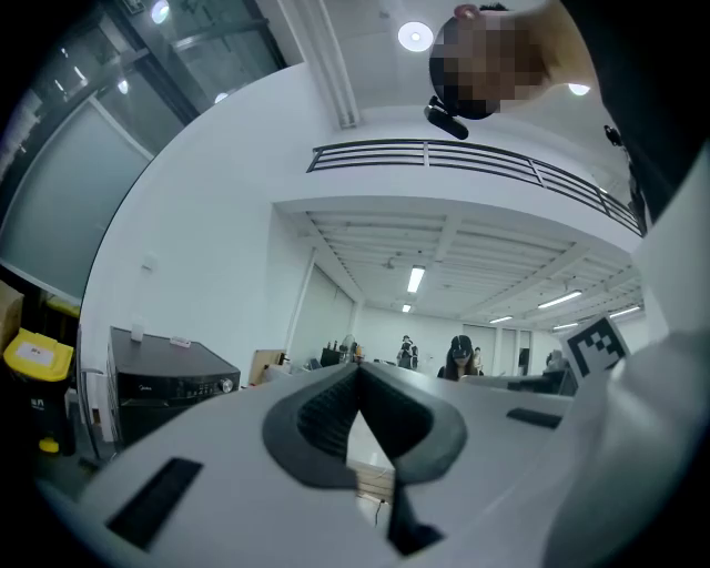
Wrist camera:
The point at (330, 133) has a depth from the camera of 2.38 m.
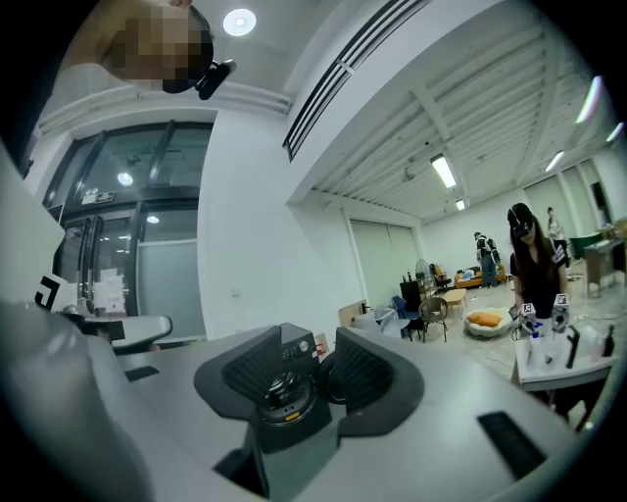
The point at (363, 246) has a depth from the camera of 2.92 m.
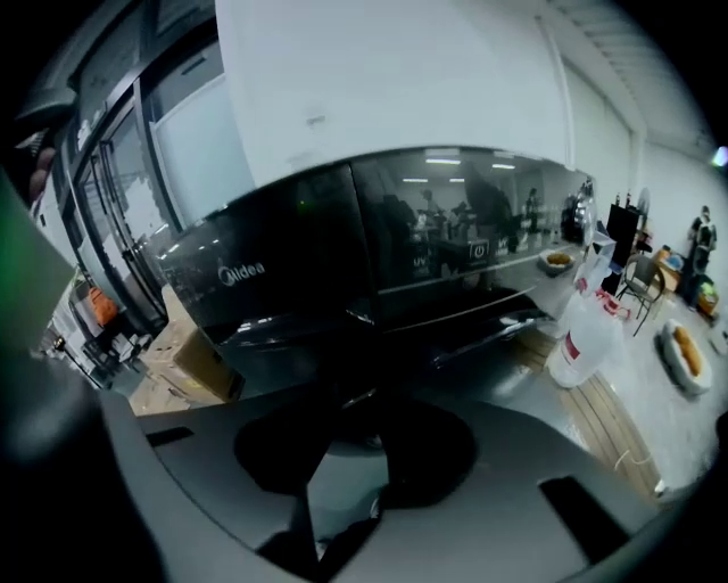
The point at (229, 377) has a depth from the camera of 0.78 m.
